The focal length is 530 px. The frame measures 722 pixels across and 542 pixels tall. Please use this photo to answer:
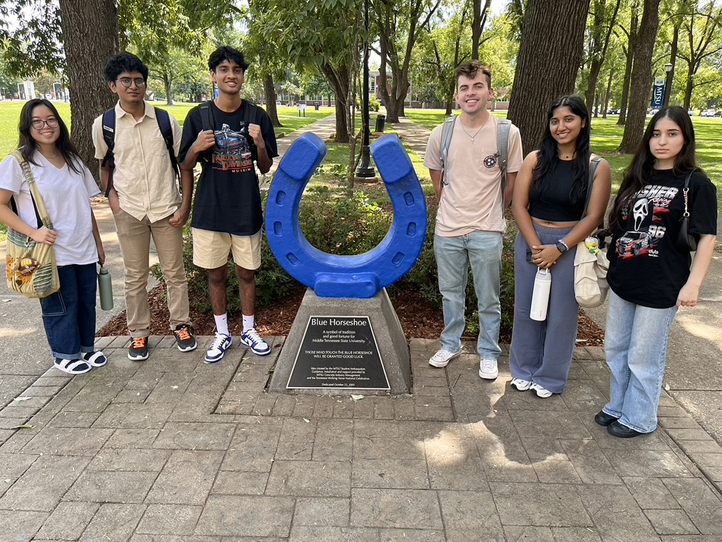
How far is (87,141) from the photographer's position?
857 cm

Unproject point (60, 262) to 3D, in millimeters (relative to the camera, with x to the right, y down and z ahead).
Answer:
(-1906, -57, 3383)

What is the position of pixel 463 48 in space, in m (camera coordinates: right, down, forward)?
(6.51, -14.17, 33.94)

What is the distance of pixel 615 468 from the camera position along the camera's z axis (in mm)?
2693

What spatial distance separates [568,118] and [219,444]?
101 inches

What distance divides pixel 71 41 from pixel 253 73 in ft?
27.7

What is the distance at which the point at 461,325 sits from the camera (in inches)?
144

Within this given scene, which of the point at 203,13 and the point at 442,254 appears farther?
the point at 203,13

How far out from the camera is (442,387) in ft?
11.3

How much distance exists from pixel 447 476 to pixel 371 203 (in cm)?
431

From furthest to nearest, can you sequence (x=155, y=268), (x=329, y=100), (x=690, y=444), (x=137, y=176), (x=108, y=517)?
(x=329, y=100) > (x=155, y=268) > (x=137, y=176) > (x=690, y=444) > (x=108, y=517)

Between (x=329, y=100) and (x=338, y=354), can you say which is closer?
(x=338, y=354)

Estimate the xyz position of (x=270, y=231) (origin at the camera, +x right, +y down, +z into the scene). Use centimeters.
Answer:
(-58, -26, 343)

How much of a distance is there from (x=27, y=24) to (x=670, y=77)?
13480 mm

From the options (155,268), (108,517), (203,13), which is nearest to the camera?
(108,517)

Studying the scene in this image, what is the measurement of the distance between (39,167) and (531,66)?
5.64 meters

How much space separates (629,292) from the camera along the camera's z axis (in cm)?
276

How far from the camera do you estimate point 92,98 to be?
8.20m

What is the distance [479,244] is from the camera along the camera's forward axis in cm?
327

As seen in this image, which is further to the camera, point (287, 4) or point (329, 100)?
point (329, 100)

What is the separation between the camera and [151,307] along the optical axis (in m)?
4.82

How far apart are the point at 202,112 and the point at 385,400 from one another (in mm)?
2131

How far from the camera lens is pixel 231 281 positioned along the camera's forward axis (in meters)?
4.65
